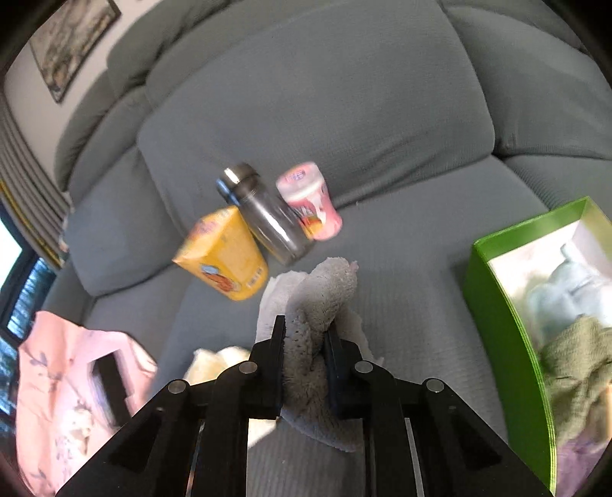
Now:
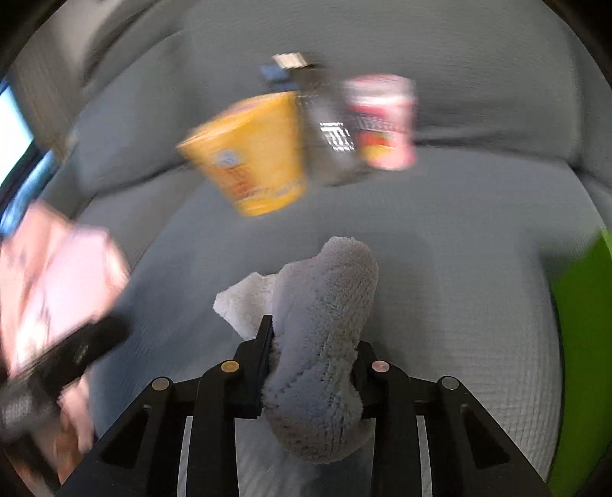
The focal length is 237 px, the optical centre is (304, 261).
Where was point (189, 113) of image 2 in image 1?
[166, 221]
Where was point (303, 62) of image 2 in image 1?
[240, 174]
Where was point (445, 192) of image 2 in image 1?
[369, 244]
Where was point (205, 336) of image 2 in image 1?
hidden
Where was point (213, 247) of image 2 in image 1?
[216, 331]
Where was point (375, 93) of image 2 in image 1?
[296, 190]
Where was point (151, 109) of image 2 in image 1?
[132, 221]
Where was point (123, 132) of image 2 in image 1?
[112, 242]
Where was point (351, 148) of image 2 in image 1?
[293, 234]
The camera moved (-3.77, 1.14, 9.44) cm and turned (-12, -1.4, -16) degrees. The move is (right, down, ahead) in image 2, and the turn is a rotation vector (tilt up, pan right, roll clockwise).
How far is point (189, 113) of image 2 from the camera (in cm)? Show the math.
Same point in image 1: (166, 221)
Lens distortion: too large to triangulate
Depth by eye: about 34.4 cm
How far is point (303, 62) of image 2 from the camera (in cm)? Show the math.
Same point in image 1: (240, 174)
Lens distortion: too large to triangulate
Depth by eye: about 19.7 cm
